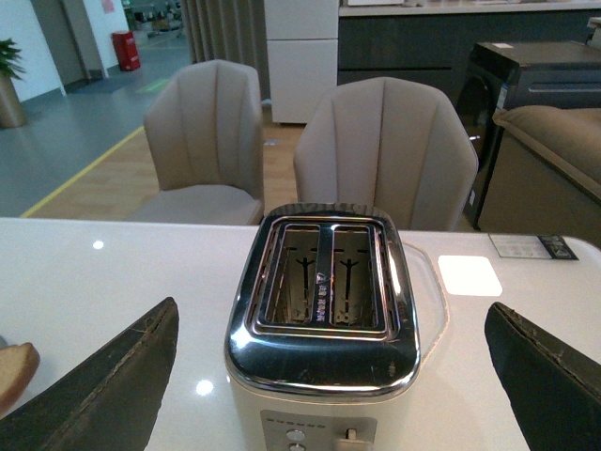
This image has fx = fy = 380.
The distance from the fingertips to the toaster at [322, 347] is 18.9 centimeters.
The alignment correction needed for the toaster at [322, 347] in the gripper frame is 0.8 centimeters right and 14.5 centimeters down.
